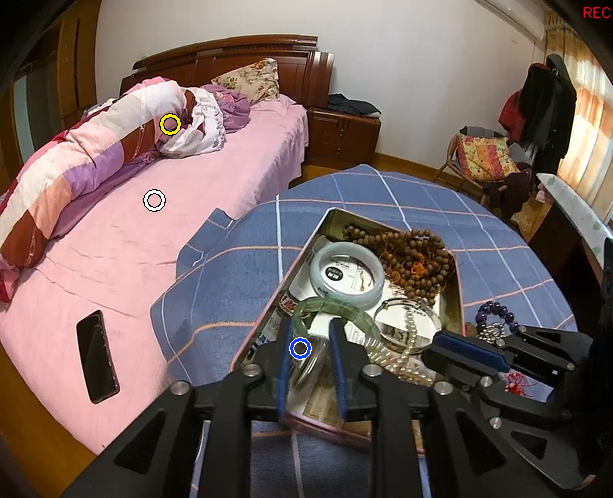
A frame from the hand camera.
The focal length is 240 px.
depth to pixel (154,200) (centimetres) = 52.6
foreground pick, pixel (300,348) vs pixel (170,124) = pixel (300,348)
